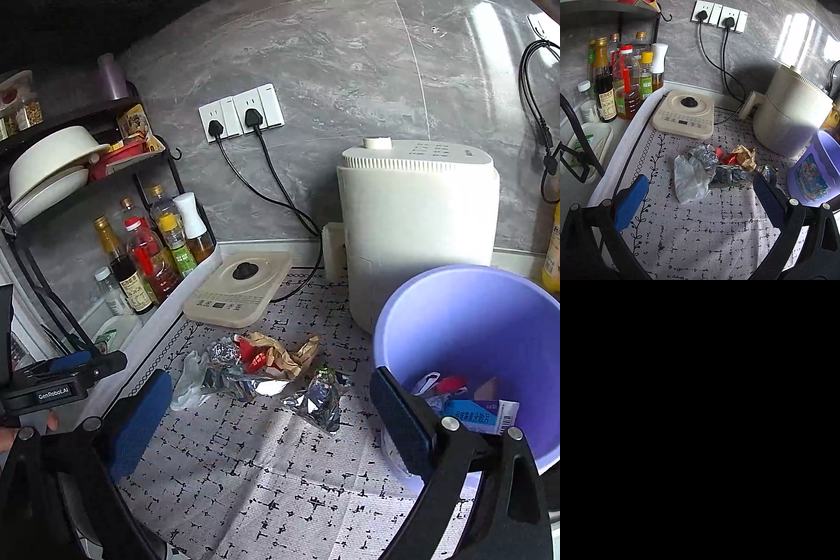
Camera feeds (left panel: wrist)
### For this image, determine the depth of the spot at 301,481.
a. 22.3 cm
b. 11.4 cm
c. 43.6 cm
a.

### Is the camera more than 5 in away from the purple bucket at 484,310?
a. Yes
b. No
a.

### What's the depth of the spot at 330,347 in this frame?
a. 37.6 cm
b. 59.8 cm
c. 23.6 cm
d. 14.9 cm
a.

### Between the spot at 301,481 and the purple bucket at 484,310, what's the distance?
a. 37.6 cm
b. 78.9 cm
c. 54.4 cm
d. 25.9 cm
d.

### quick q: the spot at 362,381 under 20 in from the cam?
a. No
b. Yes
b.

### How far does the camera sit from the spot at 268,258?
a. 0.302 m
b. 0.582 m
b.

